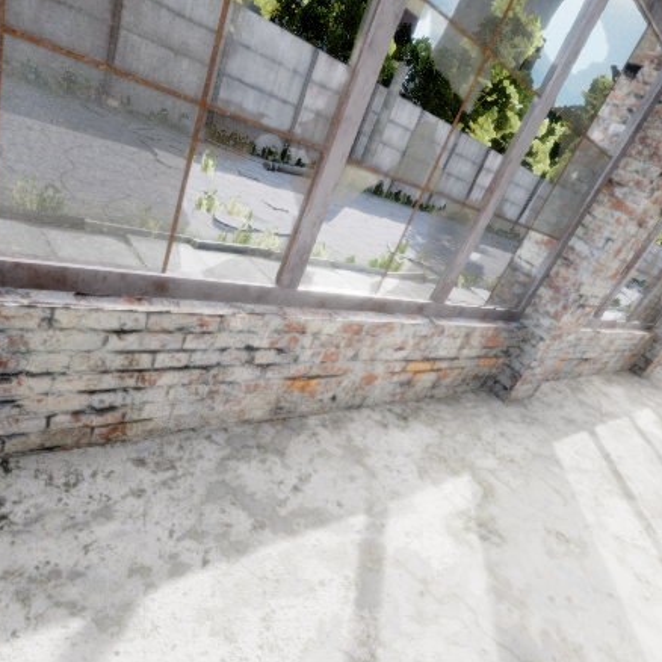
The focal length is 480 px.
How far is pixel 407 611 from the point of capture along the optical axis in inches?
77.6

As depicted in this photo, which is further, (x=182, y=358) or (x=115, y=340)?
(x=182, y=358)

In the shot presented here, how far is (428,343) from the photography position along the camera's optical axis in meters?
3.36

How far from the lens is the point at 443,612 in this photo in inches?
79.8

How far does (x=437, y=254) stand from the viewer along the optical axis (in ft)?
51.8

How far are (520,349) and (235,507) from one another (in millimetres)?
3061

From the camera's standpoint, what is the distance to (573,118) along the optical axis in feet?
111

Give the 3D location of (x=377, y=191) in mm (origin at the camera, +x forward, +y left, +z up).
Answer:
(21458, -2093, 5867)

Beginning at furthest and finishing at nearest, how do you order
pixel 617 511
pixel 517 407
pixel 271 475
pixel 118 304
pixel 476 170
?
pixel 476 170
pixel 517 407
pixel 617 511
pixel 271 475
pixel 118 304

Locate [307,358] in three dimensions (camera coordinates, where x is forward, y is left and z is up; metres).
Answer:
(2.70, 0.12, -0.17)

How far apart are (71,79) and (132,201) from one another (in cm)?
785

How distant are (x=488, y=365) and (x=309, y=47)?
54.2 ft

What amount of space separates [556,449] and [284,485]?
267cm

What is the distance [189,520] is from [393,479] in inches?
47.8

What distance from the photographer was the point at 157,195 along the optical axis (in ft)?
31.6

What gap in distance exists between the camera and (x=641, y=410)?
586 centimetres

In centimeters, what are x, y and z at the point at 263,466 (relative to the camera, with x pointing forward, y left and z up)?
(247, 34, -71)

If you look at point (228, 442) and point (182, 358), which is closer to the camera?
point (182, 358)

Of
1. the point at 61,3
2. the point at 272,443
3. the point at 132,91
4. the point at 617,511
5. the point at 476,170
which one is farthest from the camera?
the point at 476,170

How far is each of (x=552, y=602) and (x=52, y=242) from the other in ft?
21.6

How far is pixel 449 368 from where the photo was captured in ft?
12.3

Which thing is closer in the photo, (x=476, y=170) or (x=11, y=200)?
(x=11, y=200)

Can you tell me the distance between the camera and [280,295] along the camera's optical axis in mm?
2495
